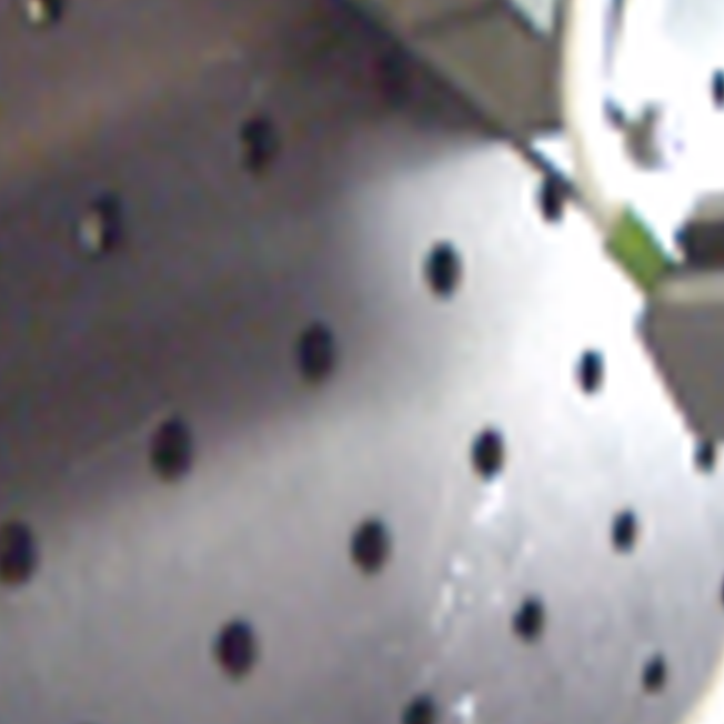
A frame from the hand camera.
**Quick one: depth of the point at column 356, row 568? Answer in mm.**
165 mm.

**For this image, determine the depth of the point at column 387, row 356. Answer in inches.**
6.4 in.

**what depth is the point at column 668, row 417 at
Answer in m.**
0.195 m.

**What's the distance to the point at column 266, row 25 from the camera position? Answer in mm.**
150 mm.

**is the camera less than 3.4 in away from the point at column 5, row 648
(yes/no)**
No.

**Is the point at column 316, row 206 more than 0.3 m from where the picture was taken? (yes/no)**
No.

